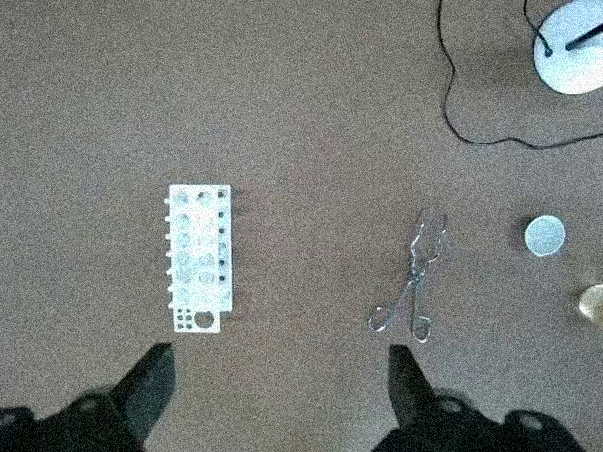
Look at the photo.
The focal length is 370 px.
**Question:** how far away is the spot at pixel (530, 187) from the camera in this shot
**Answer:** 60.8 centimeters

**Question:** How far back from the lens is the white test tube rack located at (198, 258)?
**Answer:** 54.0 centimeters

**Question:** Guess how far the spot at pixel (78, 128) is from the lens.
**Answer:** 60.7 centimeters

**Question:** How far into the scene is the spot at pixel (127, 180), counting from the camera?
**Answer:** 61.9 centimeters

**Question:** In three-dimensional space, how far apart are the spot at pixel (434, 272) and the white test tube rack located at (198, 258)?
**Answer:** 39.5 centimeters

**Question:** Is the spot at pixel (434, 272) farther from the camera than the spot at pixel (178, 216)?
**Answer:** yes

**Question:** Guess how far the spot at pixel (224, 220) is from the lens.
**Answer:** 61.6 centimeters

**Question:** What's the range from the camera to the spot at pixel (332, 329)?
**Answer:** 65.3 centimeters

